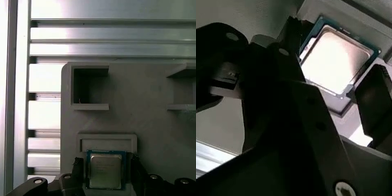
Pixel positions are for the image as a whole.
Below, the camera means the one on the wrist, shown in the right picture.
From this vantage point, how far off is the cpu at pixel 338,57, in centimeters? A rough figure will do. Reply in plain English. Relative to the camera, the cpu at pixel 338,57 sits at a depth of 14 cm.
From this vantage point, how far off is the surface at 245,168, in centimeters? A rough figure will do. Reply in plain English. Relative to the camera, the surface at 245,168 sits at a depth of 7 cm.
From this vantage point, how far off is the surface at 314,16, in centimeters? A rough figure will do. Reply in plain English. Relative to the camera, the surface at 314,16 sits at a depth of 14 cm.
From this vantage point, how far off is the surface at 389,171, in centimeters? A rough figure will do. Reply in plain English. Relative to the camera, the surface at 389,171 sits at a depth of 9 cm.
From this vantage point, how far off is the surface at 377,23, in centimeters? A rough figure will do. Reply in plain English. Relative to the camera, the surface at 377,23 sits at a depth of 13 cm.
